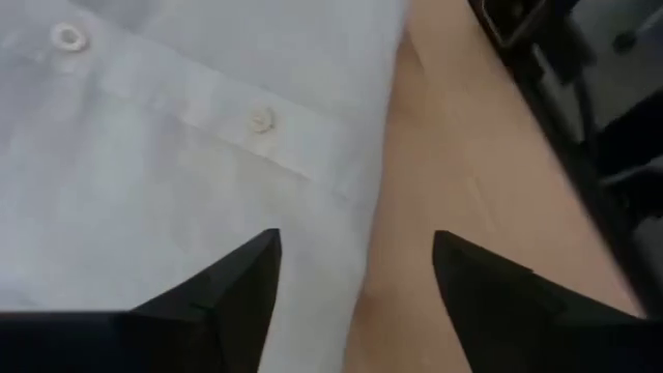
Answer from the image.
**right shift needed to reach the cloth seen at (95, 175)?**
no

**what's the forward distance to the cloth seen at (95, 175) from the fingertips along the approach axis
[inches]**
2.5 inches

